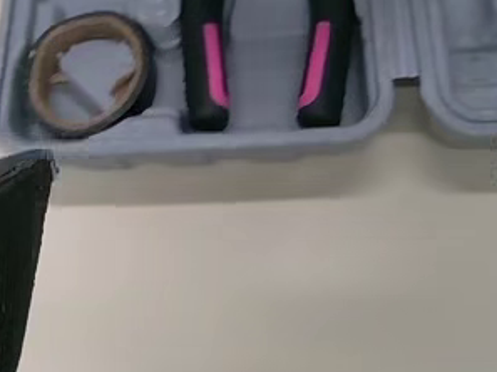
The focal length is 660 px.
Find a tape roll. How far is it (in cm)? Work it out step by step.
Location: (134, 89)
Endpoints: (28, 94), (152, 53)
Span in the image = √((152 - 28)² + (94 - 53)²) = 131 px
True span ≈ 4.1 cm
Distance from the camera = focal length · true span / span in the image = 660 · 4.1 / 131 = 20.7 cm
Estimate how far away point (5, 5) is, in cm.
21.6
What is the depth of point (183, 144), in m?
0.186
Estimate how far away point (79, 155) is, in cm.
19.1
